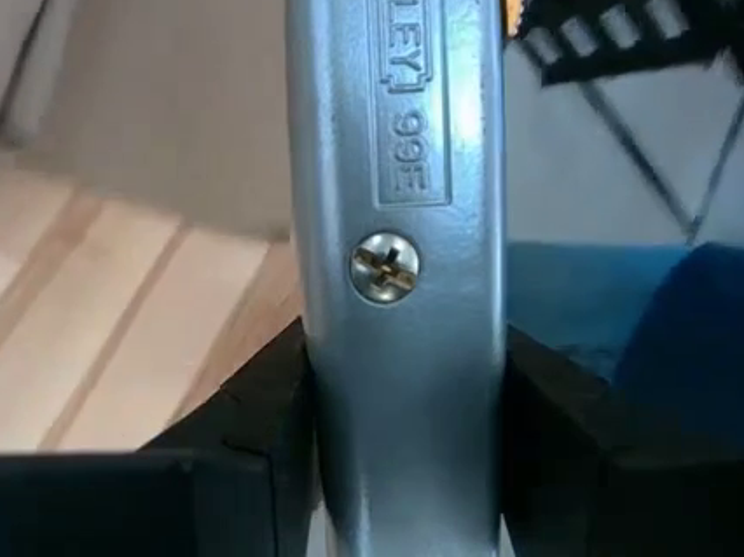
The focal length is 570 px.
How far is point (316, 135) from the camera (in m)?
0.074
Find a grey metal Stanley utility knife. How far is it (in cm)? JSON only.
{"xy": [393, 4], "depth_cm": 7.1}
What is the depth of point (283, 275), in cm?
28.5
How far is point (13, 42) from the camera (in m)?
0.213
